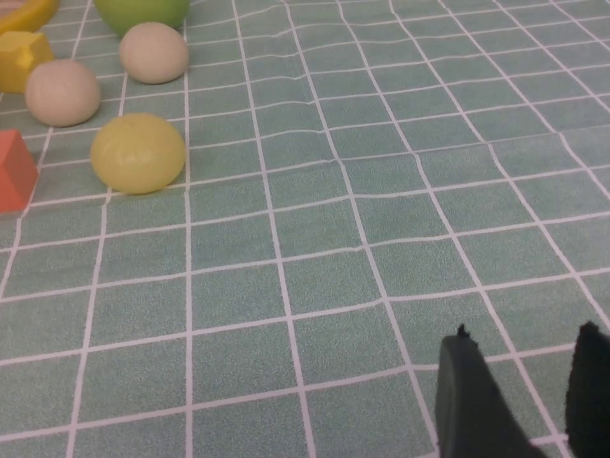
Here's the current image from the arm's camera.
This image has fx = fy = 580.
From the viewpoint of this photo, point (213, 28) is 532 mm away.
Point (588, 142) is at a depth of 361 mm.
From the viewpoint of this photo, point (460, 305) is 269 mm away.
